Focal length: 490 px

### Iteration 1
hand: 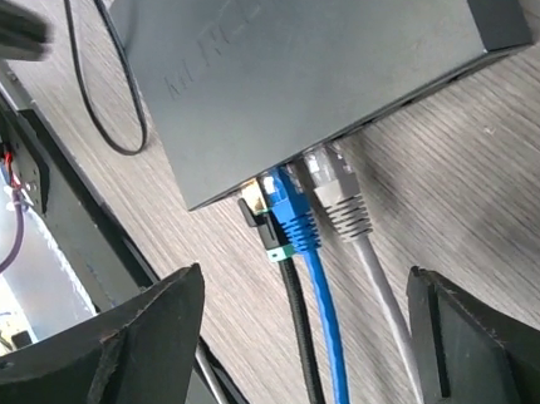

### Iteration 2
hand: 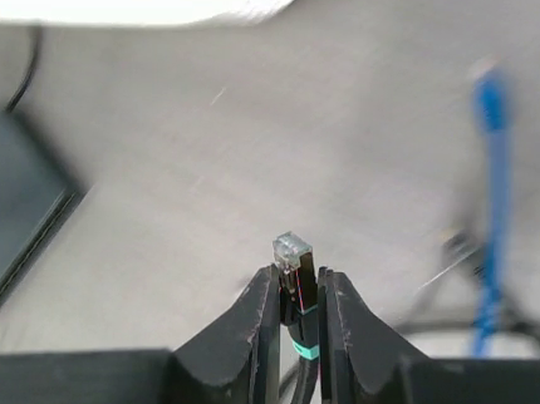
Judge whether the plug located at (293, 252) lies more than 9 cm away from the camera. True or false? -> True
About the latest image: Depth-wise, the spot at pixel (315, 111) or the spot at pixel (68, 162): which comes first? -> The spot at pixel (315, 111)
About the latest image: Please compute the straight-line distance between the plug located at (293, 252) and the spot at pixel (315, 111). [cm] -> 20.9 cm
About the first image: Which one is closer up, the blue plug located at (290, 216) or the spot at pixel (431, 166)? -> The spot at pixel (431, 166)
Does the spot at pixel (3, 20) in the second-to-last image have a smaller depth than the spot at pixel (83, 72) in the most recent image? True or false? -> True
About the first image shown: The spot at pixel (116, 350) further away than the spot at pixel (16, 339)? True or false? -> False
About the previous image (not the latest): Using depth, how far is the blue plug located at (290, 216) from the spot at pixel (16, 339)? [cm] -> 78.7 cm
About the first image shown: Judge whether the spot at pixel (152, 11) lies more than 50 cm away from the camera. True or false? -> False
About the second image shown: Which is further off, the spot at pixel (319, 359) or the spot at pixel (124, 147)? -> The spot at pixel (124, 147)
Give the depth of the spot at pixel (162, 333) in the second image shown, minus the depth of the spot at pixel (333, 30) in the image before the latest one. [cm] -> 24.5 cm
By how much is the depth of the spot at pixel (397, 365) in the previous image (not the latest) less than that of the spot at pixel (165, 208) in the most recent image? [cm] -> 18.5 cm
